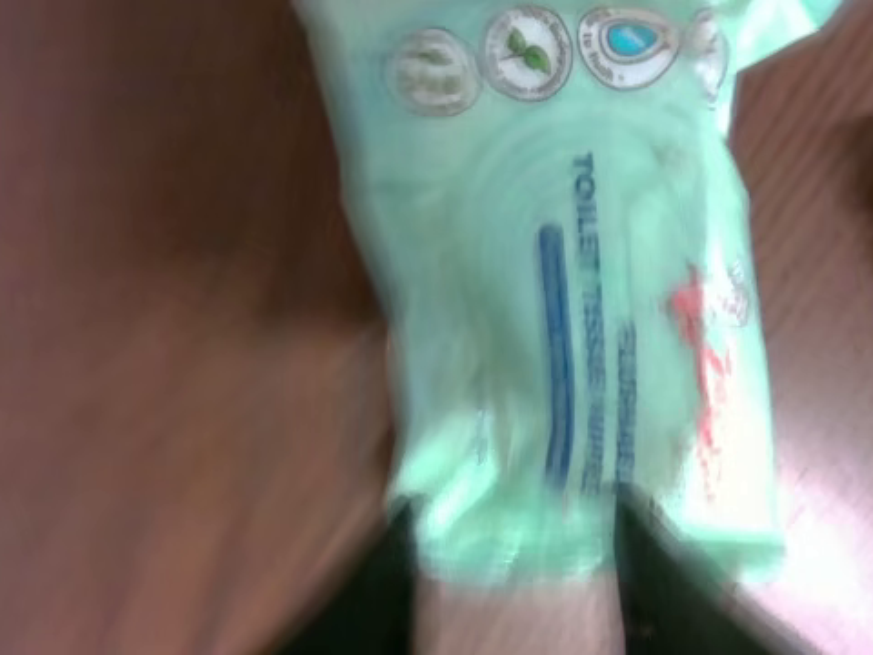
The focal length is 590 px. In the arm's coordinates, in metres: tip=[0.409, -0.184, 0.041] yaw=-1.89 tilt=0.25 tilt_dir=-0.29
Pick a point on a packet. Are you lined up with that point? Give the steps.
Packet: at (530, 117)
Going straight down, the gripper lands at: (498, 520)
Error right in the image ≈ 0.005 m
Error up in the image ≈ 0.067 m
Image right, in the arm's axes = (cos(yaw), sin(yaw)) = (cos(-1.89), sin(-1.89)) = (-0.314, -0.949)
Image up, in the arm's axes = (-sin(yaw), cos(yaw)) = (0.949, -0.314)
Move = error right * image right + error up * image up = 0.005 * (-0.314, -0.949) + 0.067 * (0.949, -0.314) = (0.062, -0.026) m
New position = tip + move = (0.409, -0.184) + (0.062, -0.026) = (0.471, -0.210) m
Length of the move = sqrt(0.062^2 + (-0.026)^2) = 0.067 m
Lined up (within 0.02 m)? 0.067 >= 0.02, so no
